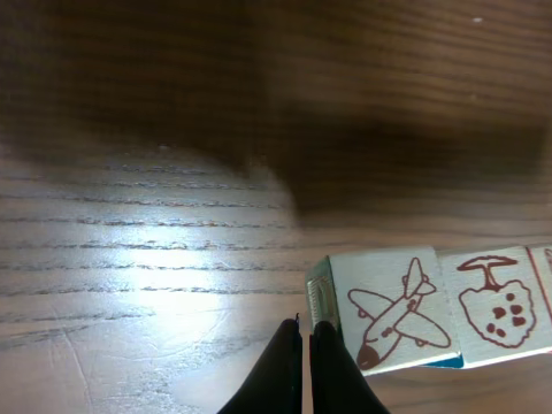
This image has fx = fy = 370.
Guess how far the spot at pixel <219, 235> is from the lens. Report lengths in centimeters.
13.0
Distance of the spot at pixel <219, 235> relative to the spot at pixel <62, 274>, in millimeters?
49
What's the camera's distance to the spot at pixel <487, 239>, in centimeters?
17.0
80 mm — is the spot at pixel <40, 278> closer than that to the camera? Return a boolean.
false
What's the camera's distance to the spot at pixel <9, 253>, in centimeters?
11.5
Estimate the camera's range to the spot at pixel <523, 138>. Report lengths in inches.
6.0
